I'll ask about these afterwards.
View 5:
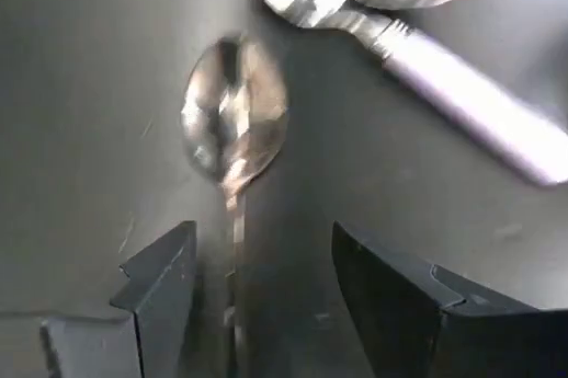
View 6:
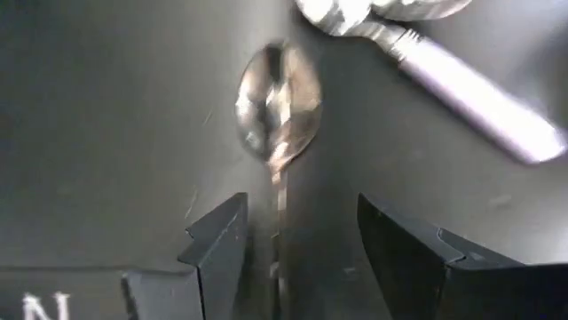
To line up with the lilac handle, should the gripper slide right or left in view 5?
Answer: right
